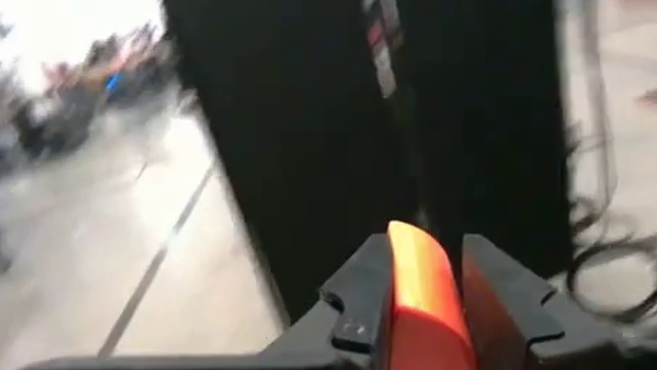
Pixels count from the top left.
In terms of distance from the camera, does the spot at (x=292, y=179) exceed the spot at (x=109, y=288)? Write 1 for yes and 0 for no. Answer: 0
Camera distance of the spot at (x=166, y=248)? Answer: 297 cm
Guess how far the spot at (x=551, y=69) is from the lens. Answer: 128 cm
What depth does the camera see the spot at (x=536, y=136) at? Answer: 134 cm
